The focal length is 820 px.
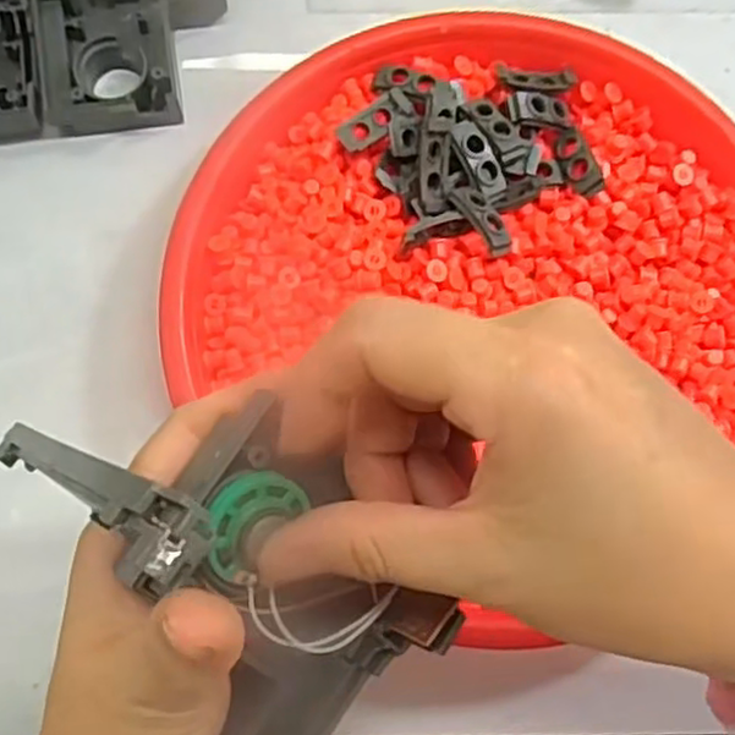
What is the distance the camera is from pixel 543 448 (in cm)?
15.3

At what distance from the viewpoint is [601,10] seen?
0.41 m

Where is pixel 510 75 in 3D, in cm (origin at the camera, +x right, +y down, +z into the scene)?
(6.0, -12.1, 36.0)

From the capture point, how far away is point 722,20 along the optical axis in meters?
0.41

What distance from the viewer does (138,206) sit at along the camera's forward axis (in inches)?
14.36

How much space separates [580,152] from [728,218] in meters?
0.07

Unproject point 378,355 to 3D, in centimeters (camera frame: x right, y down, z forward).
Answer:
(0.2, -0.2, 16.4)

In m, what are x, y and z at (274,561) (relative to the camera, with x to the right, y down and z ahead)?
(-0.021, 0.045, 0.182)

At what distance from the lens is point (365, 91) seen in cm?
35.9

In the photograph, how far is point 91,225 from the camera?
363 mm

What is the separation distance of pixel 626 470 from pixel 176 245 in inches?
8.77

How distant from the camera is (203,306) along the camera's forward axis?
33.1 cm

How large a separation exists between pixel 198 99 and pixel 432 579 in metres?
0.28

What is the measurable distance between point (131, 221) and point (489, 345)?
24.9cm

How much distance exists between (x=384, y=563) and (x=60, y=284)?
0.24 meters

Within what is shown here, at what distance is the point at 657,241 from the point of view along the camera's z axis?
35.2cm

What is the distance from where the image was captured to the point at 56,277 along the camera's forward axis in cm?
35.7
